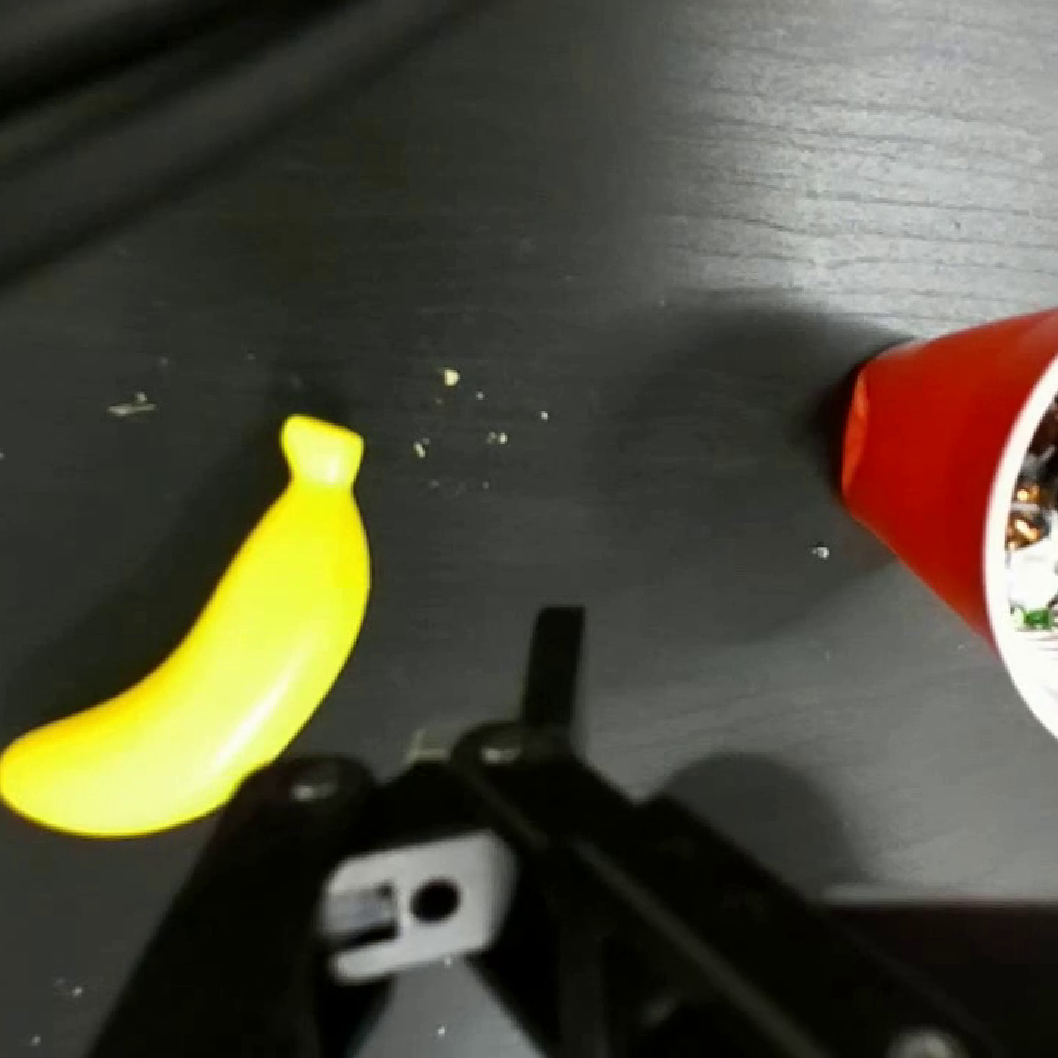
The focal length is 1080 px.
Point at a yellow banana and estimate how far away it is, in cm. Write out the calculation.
Location: (213, 661)
Edge pixels: (71, 835), (356, 502)
Size in the image = √((356 - 71)² + (835 - 502)²) = 438 px
True size ≈ 8.6 cm
Depth = focal length · true size / size in the image = 1080 · 8.6 / 438 = 21.2 cm
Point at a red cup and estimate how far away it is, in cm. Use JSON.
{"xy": [951, 457], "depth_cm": 16.1}
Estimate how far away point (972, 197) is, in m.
0.243
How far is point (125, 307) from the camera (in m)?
0.214
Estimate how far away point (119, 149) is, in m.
0.208
